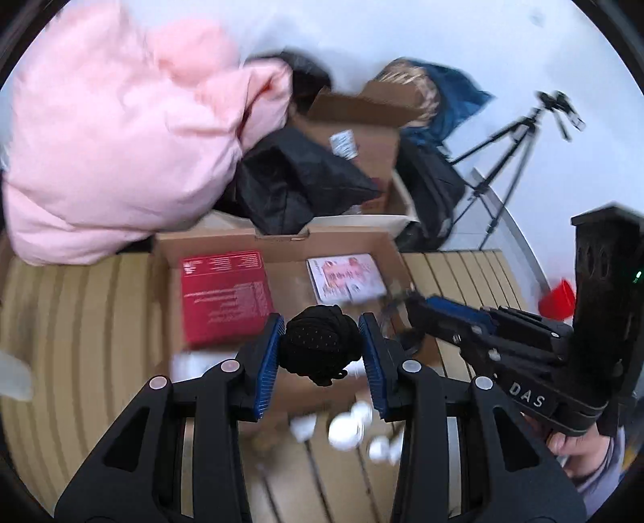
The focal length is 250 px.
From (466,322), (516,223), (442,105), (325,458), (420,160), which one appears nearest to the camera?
(466,322)

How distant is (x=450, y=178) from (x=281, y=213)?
525 millimetres

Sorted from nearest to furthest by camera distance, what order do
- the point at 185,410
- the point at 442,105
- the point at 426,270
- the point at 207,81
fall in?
the point at 185,410 → the point at 207,81 → the point at 426,270 → the point at 442,105

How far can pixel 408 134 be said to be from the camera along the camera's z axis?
0.640 metres

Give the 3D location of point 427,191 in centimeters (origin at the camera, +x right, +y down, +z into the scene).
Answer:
(21.5, -13.0, 45.2)

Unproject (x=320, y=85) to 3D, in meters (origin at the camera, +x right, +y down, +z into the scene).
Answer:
(0.003, -0.363, 0.436)

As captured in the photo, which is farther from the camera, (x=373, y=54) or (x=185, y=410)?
(x=373, y=54)

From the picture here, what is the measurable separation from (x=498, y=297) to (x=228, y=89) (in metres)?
0.645

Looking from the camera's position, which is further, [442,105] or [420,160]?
[442,105]

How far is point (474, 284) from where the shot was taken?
17.76 inches

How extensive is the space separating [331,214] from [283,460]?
33.7 centimetres

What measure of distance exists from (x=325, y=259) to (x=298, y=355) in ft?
0.811

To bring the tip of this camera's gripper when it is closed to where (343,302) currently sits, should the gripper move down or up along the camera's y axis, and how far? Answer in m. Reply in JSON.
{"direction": "down", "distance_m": 0.026}

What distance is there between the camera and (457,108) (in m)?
0.555

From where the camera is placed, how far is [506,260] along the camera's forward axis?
0.551 m

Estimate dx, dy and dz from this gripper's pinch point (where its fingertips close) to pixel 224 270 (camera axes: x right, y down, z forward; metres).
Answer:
(-0.110, -0.018, 0.143)

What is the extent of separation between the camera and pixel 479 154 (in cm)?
93.1

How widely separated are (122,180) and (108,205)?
3.5 centimetres

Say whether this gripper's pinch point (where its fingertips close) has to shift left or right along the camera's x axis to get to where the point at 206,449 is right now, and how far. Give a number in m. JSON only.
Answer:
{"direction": "left", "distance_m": 0.027}

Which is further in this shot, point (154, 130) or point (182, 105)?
point (182, 105)

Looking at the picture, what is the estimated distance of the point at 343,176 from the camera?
319 mm

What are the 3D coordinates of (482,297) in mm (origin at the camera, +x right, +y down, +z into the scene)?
(343, 86, 437)

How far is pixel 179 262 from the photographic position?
0.275 meters

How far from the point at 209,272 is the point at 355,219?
0.247 m

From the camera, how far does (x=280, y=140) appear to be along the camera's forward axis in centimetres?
29.5

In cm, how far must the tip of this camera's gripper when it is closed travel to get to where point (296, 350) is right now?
2.7

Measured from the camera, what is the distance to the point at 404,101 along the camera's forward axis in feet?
1.380
